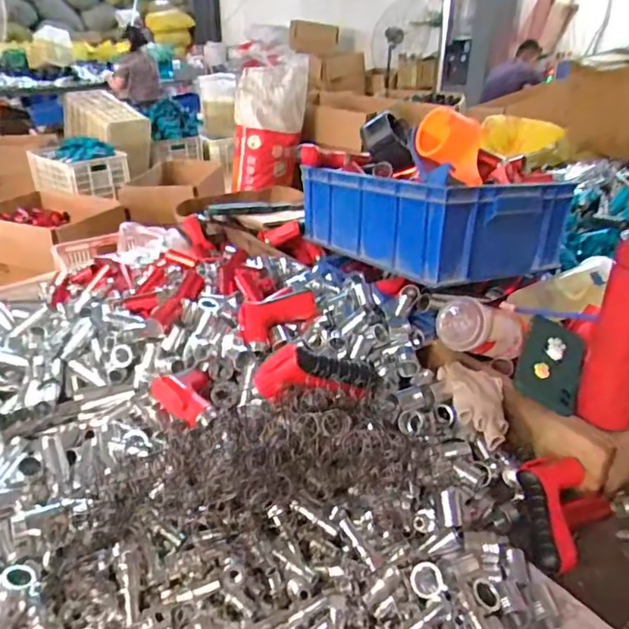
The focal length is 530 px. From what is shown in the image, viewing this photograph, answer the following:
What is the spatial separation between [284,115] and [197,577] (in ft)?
8.64

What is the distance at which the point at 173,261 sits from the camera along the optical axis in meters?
1.01

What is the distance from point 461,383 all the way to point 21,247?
84.78 inches

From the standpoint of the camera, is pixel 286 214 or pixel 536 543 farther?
pixel 286 214

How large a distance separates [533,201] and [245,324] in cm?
46.6

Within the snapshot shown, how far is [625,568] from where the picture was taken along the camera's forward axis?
562mm

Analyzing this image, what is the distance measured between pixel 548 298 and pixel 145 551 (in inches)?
25.02

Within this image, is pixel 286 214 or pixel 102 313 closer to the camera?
pixel 102 313

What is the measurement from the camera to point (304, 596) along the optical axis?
1.476 ft

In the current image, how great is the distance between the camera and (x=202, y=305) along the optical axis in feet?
2.60

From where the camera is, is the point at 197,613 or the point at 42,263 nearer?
the point at 197,613

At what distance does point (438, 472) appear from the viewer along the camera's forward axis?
0.60 m

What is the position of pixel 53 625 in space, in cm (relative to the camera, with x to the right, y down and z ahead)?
(-19.2, 22.9, 39.2)

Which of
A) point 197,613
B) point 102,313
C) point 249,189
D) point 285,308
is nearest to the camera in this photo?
point 197,613

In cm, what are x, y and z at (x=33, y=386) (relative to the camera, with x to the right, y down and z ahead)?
(-38.5, 9.8, 73.0)

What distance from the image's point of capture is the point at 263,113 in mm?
2702

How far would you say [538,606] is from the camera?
1.653ft

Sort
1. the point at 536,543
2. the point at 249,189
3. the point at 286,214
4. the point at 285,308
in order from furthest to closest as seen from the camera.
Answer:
the point at 249,189
the point at 286,214
the point at 285,308
the point at 536,543

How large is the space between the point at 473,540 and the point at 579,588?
0.13 meters

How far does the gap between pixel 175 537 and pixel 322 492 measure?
0.521 feet

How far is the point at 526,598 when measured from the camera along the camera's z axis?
1.699ft

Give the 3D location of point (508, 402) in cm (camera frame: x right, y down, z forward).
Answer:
(25.1, 11.4, 68.8)

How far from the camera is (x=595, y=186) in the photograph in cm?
139.7
